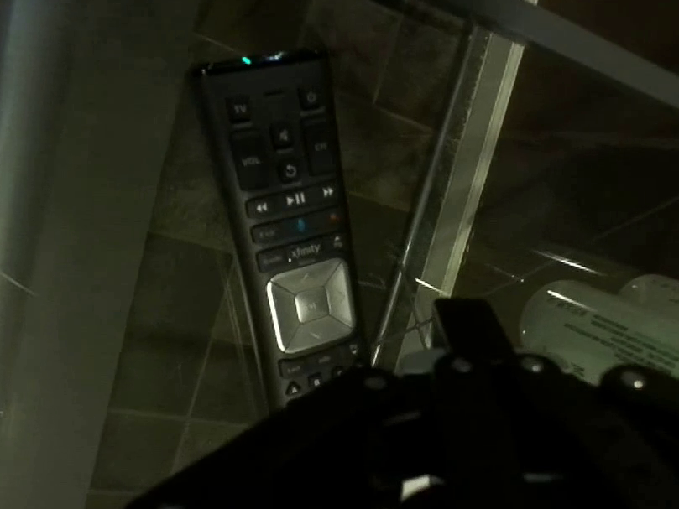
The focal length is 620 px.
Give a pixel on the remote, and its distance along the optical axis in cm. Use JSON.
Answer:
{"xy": [295, 189], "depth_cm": 22.7}

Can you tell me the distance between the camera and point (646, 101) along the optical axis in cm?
34.1

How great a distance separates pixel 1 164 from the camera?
0.720 ft

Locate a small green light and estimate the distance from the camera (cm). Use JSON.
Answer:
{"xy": [245, 59], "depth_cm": 21.5}

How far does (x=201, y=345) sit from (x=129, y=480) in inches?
2.64

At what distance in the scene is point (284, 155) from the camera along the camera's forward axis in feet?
0.733

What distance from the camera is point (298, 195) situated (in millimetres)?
228

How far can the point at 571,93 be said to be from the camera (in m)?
0.321

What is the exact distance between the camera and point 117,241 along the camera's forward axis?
0.241 meters

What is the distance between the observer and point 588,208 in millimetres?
344

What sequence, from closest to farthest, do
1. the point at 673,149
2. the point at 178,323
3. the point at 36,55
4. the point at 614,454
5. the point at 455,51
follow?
the point at 614,454 < the point at 36,55 < the point at 178,323 < the point at 455,51 < the point at 673,149

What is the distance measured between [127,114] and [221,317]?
0.297 ft

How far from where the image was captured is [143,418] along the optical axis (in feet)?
0.861

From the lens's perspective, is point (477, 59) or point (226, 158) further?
point (477, 59)

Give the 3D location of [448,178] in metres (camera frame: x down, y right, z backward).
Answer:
(-0.038, 0.054, -0.303)

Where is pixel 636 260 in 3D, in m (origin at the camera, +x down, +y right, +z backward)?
(0.004, 0.180, -0.368)

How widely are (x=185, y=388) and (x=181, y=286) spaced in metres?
0.047

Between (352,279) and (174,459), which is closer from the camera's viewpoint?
(352,279)

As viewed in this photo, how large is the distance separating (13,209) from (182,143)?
0.211 ft
